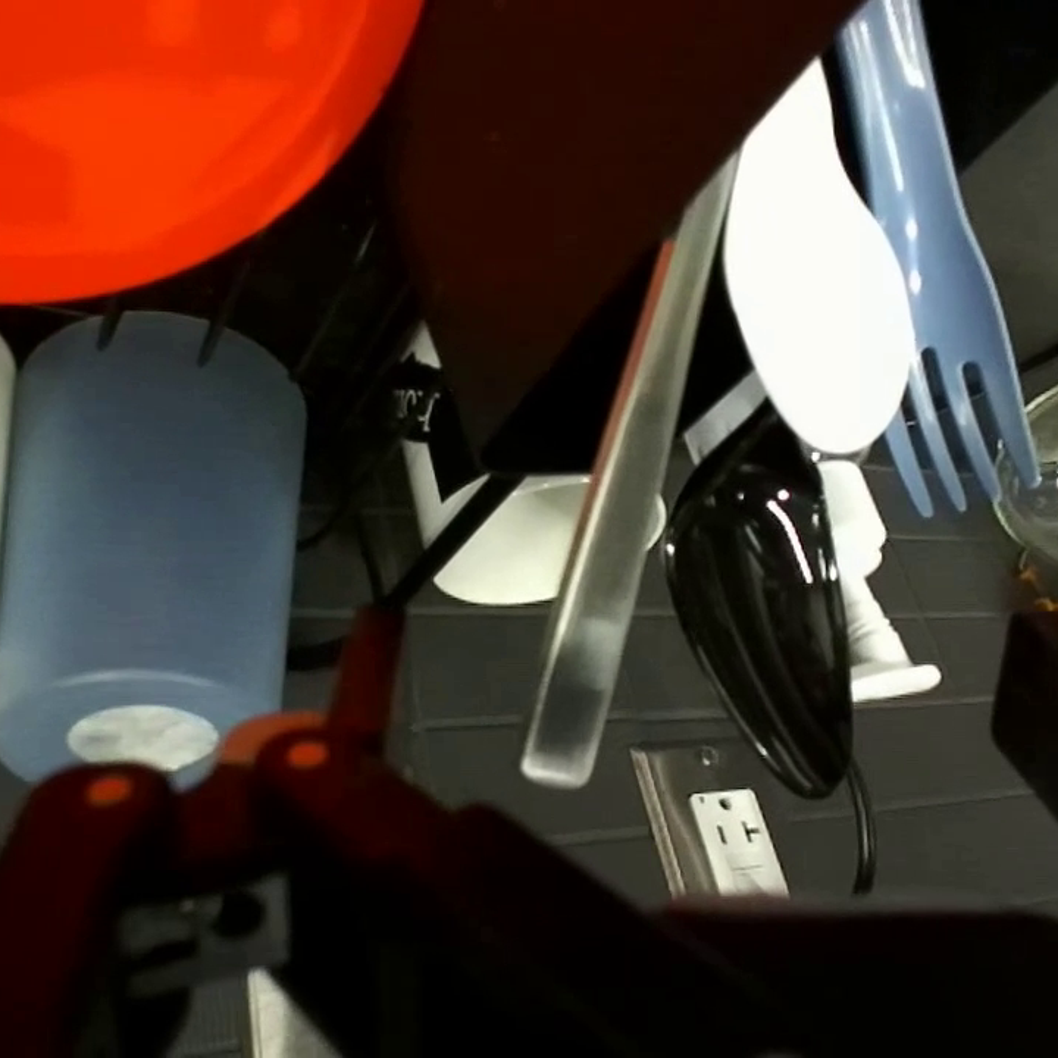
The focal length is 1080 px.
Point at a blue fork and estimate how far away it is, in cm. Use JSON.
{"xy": [939, 265], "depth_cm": 19.3}
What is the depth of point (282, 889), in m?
0.113
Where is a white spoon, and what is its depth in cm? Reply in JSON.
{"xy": [816, 296], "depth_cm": 18.3}
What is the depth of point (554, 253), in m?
0.198
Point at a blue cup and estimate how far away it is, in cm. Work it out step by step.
Location: (147, 531)
Edge pixels: (4, 539), (294, 564)
Size in pixels = √((294 − 4)² + (564 − 539)²) = 291 px
Actual size ≈ 7.6 cm
Depth = focal length × actual size / size in pixels = 1080 × 7.6 / 291 = 28.2 cm
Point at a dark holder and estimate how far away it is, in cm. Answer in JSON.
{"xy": [581, 191], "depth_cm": 19.1}
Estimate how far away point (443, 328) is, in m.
0.230
